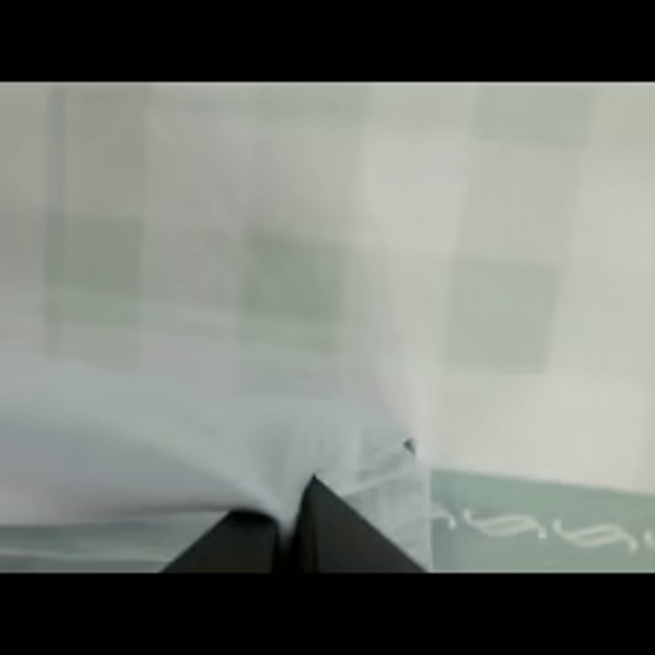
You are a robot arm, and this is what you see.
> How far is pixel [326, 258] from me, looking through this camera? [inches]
Approx. 10.1 inches
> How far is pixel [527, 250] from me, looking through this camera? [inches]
Approx. 9.8 inches
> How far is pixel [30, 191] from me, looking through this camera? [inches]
Approx. 10.3 inches
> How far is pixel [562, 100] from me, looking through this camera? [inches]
Approx. 9.4 inches
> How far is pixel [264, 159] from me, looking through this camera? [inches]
Approx. 9.9 inches
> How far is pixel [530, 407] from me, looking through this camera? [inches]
Approx. 10.1 inches
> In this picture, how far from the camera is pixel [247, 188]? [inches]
Approx. 10.0 inches
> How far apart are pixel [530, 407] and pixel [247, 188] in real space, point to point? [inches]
Approx. 5.4 inches
